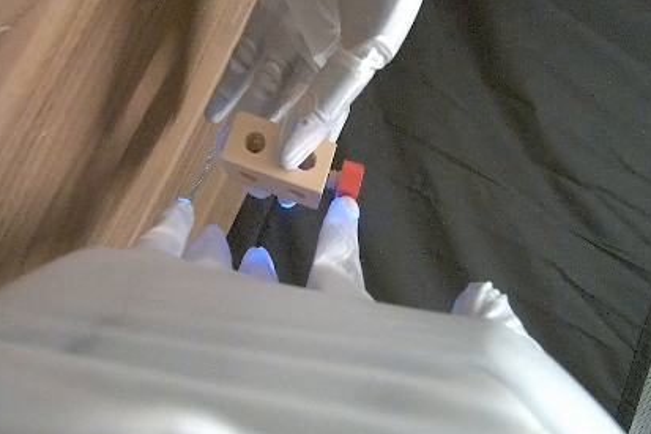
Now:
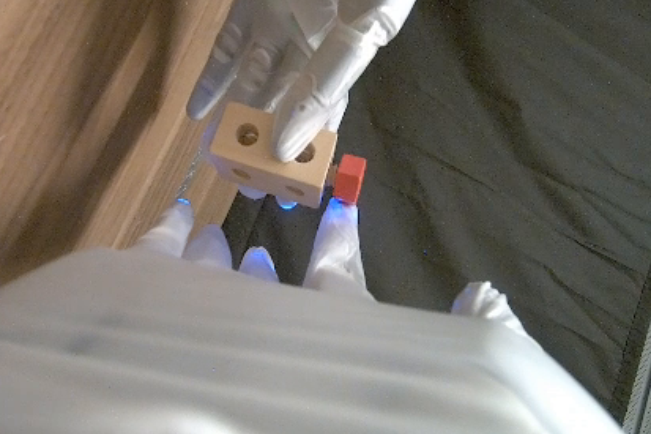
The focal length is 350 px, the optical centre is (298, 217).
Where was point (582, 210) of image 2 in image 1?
[595, 210]
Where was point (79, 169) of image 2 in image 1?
[107, 161]
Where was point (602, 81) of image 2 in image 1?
[621, 79]
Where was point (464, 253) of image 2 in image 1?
[469, 249]
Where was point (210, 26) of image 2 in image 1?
[226, 28]
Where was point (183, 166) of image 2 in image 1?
[200, 160]
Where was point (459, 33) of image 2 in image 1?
[473, 31]
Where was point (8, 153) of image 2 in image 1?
[49, 147]
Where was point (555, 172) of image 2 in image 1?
[568, 171]
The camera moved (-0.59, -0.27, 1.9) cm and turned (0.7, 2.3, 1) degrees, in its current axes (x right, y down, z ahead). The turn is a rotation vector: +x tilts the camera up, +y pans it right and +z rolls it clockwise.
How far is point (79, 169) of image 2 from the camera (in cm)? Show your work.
In image 1: (107, 161)
Lens distortion: small
Without the rotation = (107, 161) rotated by (-0.7, -2.3, -1) degrees = (88, 168)
Disparity in x = 88 - 79 = 9 px, too small to triangulate
Depth: about 21.9 cm
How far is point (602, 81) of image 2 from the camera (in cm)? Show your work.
In image 1: (621, 79)
Lens distortion: small, but non-square pixels can throw off triangulation
Depth: about 73.9 cm
